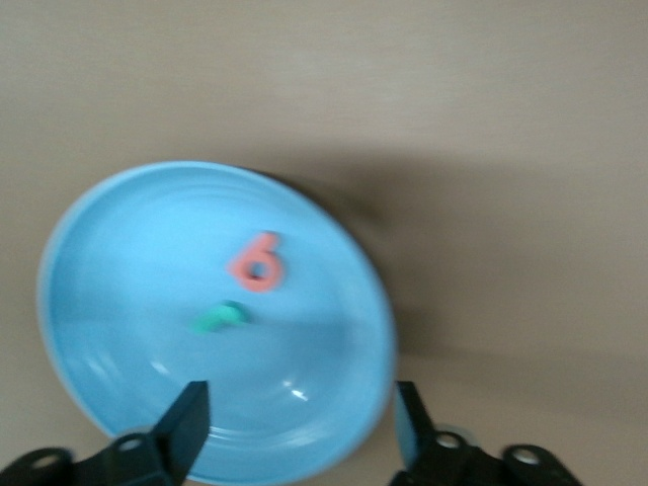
### Up or down from the gripper's aim in the wrist cam: how far to the blue plate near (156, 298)? In mm, please.
26 up

### Align with the blue plate: left or right?
left

### What is the distance between the camera and the blue plate? In mm, please.
230

